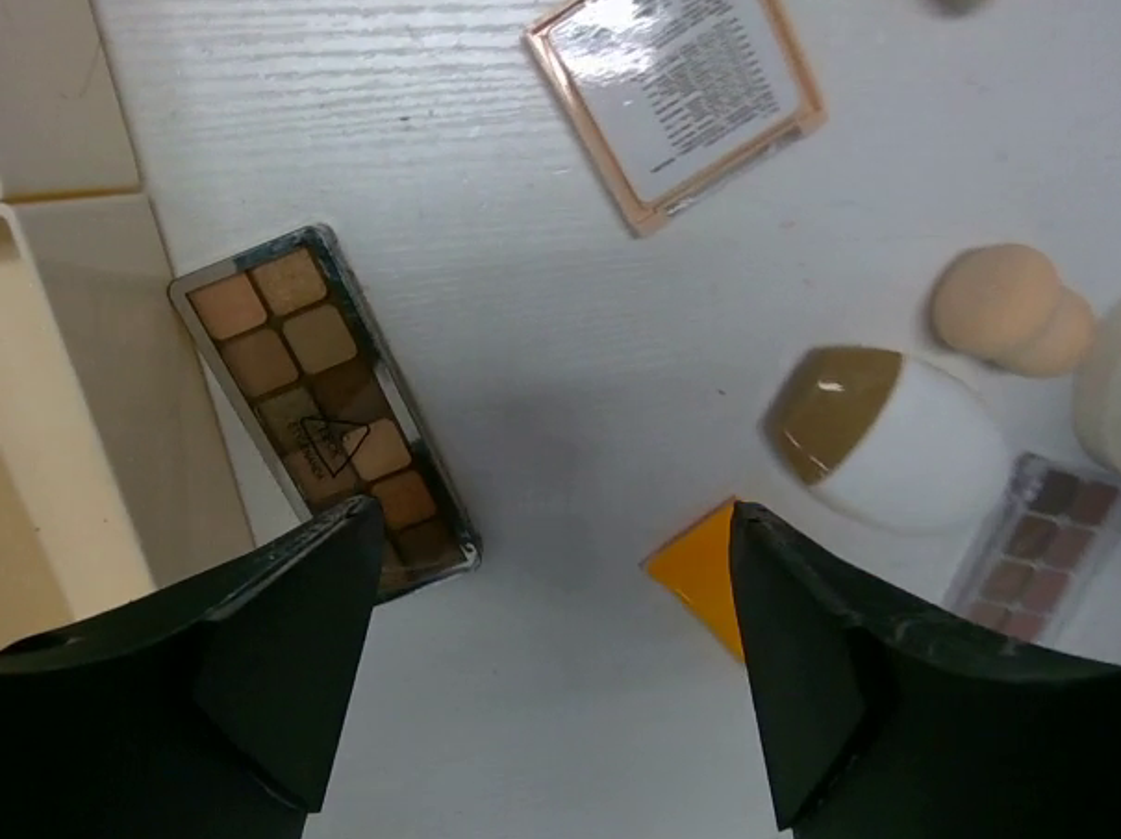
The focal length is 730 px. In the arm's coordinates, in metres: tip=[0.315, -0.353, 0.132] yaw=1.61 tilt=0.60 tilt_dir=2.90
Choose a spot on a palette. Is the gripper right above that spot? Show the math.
Palette: pixel (278, 315)
Going straight down, the gripper lands at: (507, 386)
Offset right in the image ≈ -0.072 m
Offset up in the image ≈ 0.027 m
Image right, in the arm's axes = (cos(yaw), sin(yaw)) = (cos(1.61), sin(1.61)) = (-0.039, 0.999)
Image up, in the arm's axes = (-sin(yaw), cos(yaw)) = (-0.999, -0.039)
Move = offset right * image right + offset up * image up = -0.072 * (-0.039, 0.999) + 0.027 * (-0.999, -0.039) = (-0.024, -0.073) m
Target = tip + move = (0.315, -0.353) + (-0.024, -0.073) = (0.291, -0.426) m
Distance to move = sqrt((-0.024)^2 + (-0.073)^2) = 0.077 m
Lined up (within 0.02 m)? 0.077 >= 0.02, so no
